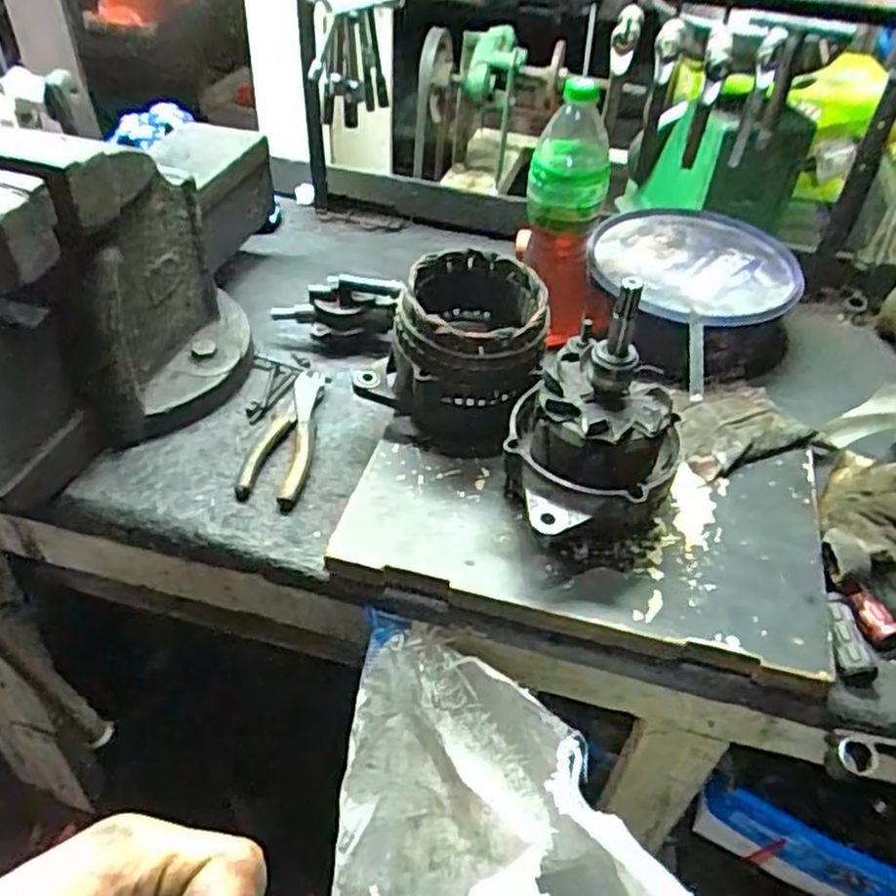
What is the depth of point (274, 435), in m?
0.690
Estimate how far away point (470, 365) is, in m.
0.607
